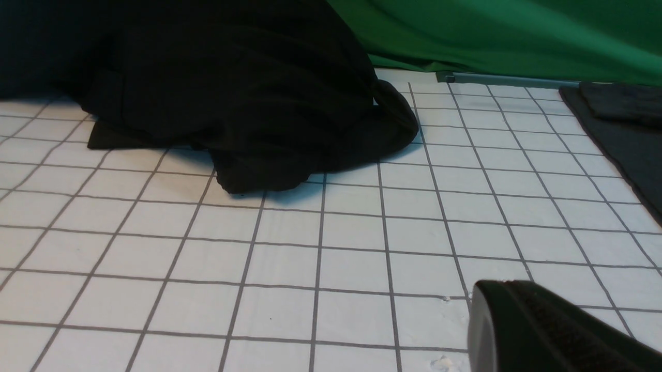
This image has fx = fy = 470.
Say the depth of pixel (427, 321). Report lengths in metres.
0.290m
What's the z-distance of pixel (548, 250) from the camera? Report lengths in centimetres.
35.1cm
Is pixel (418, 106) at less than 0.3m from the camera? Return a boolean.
false
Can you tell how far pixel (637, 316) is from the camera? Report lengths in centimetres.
30.5cm
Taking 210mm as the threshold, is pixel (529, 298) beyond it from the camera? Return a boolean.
false
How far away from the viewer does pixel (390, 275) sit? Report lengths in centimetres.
32.1cm
